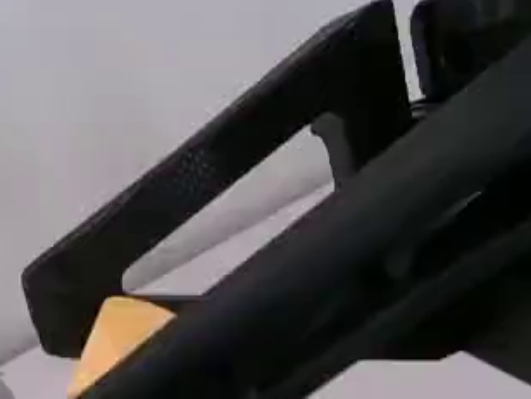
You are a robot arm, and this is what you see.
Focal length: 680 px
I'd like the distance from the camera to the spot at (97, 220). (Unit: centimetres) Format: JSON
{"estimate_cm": 10.9}
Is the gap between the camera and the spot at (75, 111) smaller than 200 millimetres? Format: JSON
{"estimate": false}
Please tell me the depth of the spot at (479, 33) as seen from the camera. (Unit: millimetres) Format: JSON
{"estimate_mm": 111}
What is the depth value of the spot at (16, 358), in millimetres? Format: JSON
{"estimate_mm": 439}
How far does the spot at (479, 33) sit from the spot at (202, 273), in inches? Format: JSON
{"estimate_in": 17.4}
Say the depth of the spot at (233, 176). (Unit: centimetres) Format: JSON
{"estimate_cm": 11.6}
